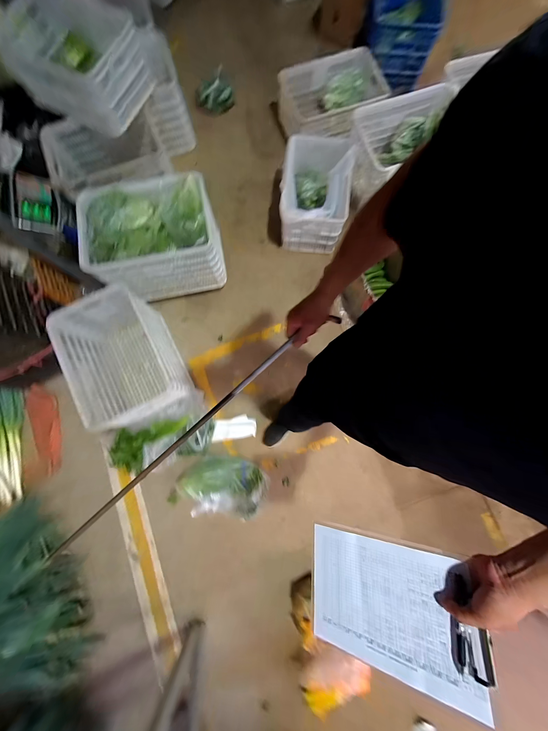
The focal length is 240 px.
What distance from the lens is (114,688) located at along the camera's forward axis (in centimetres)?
114.4

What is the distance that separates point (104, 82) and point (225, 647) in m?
2.904

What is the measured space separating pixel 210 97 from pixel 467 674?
2503mm

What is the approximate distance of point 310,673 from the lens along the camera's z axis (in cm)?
104.5

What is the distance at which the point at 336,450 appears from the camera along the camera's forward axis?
51.12 inches

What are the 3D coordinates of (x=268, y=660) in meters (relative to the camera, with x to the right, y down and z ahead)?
(-0.026, 1.376, 1.109)

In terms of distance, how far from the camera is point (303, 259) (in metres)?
1.442

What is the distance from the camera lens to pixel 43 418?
51.51 inches

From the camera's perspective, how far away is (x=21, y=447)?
1.265 meters

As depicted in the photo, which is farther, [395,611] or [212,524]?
[212,524]

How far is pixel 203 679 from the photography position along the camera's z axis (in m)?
1.089

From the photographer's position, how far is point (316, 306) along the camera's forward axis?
1.579ft

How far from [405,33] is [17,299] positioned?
8.187ft

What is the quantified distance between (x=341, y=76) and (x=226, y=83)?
0.691m

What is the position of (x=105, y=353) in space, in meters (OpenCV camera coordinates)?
(-0.963, -0.068, 1.355)

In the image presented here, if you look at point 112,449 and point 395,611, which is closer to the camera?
point 395,611

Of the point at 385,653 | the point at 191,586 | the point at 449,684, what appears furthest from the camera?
the point at 191,586

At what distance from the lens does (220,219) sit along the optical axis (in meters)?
1.358

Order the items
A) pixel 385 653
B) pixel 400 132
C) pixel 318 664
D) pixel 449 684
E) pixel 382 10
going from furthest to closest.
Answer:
pixel 382 10 > pixel 400 132 > pixel 318 664 > pixel 385 653 > pixel 449 684

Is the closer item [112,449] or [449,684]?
[449,684]

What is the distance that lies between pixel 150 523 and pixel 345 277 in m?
1.502

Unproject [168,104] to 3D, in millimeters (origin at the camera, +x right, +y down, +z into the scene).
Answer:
(-569, -1413, 1288)

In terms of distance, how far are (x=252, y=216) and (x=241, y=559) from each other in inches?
81.58
